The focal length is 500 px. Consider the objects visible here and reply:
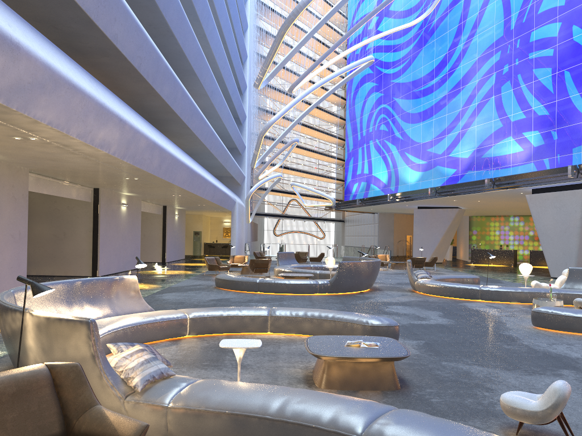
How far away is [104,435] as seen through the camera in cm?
317

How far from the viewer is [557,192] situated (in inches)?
889

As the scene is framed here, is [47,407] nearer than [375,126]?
Yes

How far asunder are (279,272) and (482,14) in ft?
62.6

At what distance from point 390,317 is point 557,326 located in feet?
10.3

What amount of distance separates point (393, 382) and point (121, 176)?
12466mm

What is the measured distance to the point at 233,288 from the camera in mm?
15092

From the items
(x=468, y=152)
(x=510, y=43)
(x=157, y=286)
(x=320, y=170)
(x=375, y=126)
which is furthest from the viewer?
(x=320, y=170)

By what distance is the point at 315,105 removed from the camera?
31.5 metres

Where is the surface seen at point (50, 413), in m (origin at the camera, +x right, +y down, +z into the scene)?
(-1.57, 1.16, 3.29)

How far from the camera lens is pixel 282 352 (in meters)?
7.25

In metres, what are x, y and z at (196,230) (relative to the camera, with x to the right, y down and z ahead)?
(-8.04, -0.38, 42.78)

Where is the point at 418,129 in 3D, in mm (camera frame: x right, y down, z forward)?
(8555, -7118, 33776)

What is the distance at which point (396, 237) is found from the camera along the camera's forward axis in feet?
165

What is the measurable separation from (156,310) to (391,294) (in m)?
7.14

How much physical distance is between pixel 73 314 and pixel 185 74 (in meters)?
18.6

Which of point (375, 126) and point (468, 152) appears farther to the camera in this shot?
point (375, 126)

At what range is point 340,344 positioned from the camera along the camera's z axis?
5995 mm

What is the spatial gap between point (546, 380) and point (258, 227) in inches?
2278

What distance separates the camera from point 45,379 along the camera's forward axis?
337 cm

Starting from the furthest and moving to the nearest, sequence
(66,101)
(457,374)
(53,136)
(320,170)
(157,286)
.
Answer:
(320,170), (157,286), (53,136), (66,101), (457,374)

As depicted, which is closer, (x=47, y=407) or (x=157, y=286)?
(x=47, y=407)

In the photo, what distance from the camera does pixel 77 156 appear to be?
11691 millimetres
